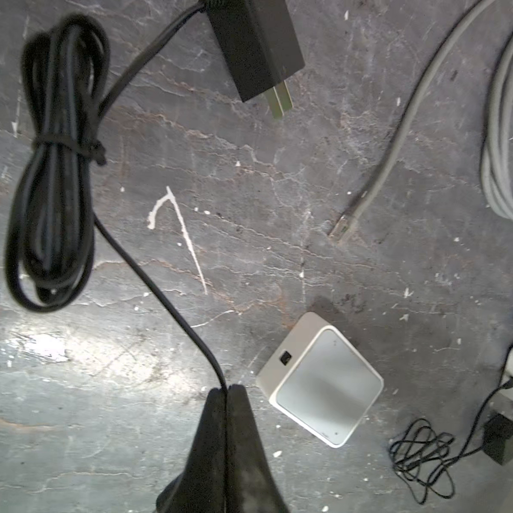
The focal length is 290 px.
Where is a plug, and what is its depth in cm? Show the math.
Pixel: (254, 29)
Edges: (228, 66), (297, 40)
Apparent size = √((297 - 228)² + (66 - 40)²) = 74 px
Real size ≈ 3.9 cm
Distance from the camera = focal length · real size / apparent size = 290 · 3.9 / 74 = 15.3 cm
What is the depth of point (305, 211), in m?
0.209
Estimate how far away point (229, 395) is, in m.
0.086
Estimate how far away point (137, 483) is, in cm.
20.2
